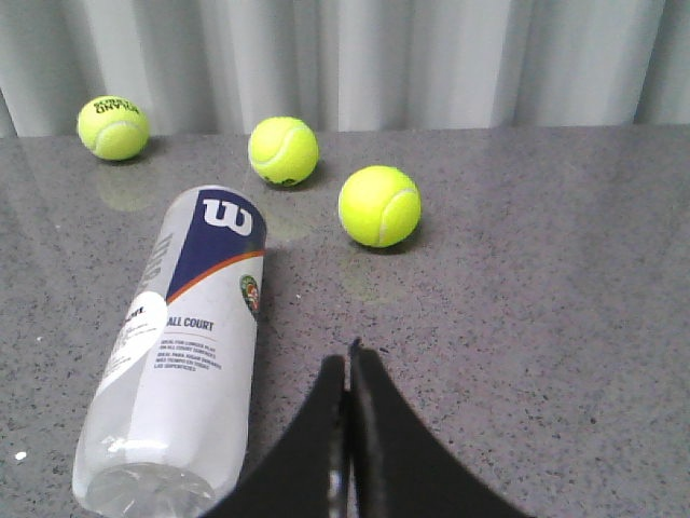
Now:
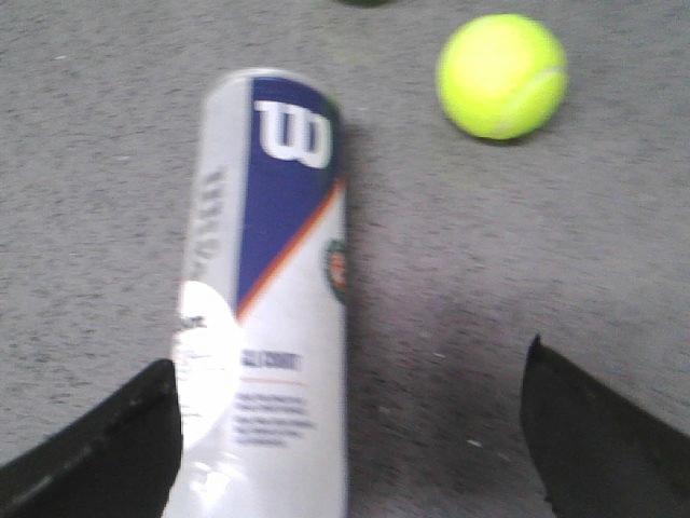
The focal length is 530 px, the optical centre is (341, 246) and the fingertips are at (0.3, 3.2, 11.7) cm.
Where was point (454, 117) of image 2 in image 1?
[348, 228]
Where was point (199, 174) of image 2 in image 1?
[156, 242]
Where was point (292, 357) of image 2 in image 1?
[207, 323]
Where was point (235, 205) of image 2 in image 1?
[176, 247]
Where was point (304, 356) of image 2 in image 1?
[217, 324]
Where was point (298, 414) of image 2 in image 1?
[206, 356]
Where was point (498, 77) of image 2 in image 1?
[372, 193]
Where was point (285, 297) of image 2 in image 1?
[207, 291]
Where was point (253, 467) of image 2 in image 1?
[168, 381]
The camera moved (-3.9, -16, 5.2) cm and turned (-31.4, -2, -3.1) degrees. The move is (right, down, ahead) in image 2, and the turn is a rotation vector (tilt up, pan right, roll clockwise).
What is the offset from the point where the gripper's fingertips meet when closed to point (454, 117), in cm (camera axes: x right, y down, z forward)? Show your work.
In image 1: (348, 228)
Lens distortion: small
Without the rotation = (348, 228) rotated by (31.4, 2, 3.1) degrees = (380, -102)
Shift in y = -102 − 117 = -219 px
Pixels from centre = -102 − 246 = -348 px
Depth = (focal length × move down − pixels from centre × move ahead) ÷ shift = (530 × (-16) − (-348) × 5.2) ÷ (-219) = (-8480 − (-1809.6)) ÷ (-219) = -6670.4 ÷ (-219) = 30.5 cm
Right of the camera = (x − centre x) × depth ÷ focal length = (454 − 341) × 30.5 ÷ 530 = 6.5 cm
Down from the camera = (y − centre y) × depth ÷ focal length = (117 − 246) × 30.5 ÷ 530 = -7.4 cm
From the fingertips = (right, down, depth) − fingertips = (6.5, -7.4, 30.5) − (0.3, 3.2, 11.7) = (6.2, -10.6, 18.8) cm
Would the fingertips close on that exact spot? no
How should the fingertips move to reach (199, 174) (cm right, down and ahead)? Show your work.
In image 1: (156, 242)
Lens distortion: small
Without the rotation = (156, 242) rotated by (31.4, 2, 3.1) degrees = (155, -93)
Shift in y = -93 − 174 = -267 px
Pixels from centre = -93 − 246 = -339 px
Depth = (focal length × move down − pixels from centre × move ahead) ÷ shift = (530 × (-16) − (-339) × 5.2) ÷ (-267) = (-8480 − (-1762.8)) ÷ (-267) = -6717.2 ÷ (-267) = 25.2 cm
Right of the camera = (x − centre x) × depth ÷ focal length = (199 − 341) × 25.2 ÷ 530 = -6.8 cm
Down from the camera = (y − centre y) × depth ÷ focal length = (174 − 246) × 25.2 ÷ 530 = -3.4 cm
From the fingertips = (right, down, depth) − fingertips = (-6.8, -3.4, 25.2) − (0.3, 3.2, 11.7) = (-7.1, -6.6, 13.5) cm
Would the fingertips close on that exact spot? no
